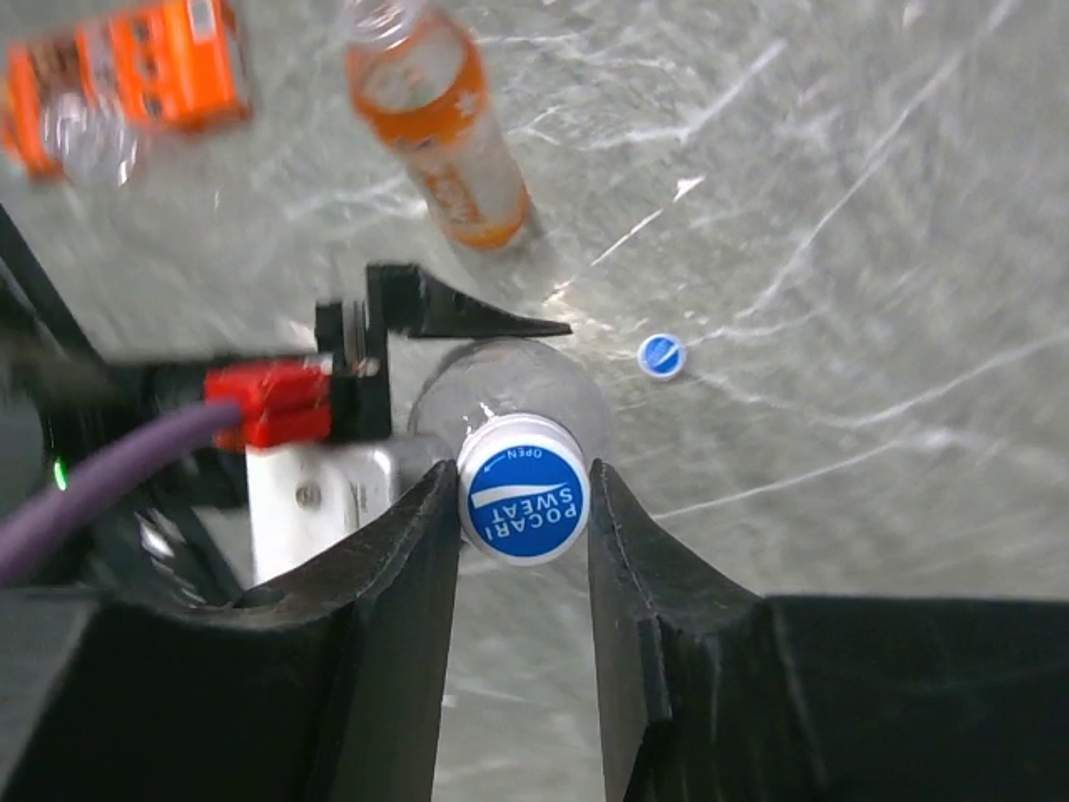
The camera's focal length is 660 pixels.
If a tool sweeps the orange bottle located at (413, 65) rightward in the camera image, does the orange bottle located at (413, 65) get closer to the small blue cap located at (662, 355)? yes
Is it wrong to say that the orange bottle located at (413, 65) sits right of the small blue cap located at (662, 355) from the camera's point of view? yes
If the photo is cropped starting at the upper edge, would the orange bottle located at (413, 65) be removed before the small blue cap located at (662, 355)? yes
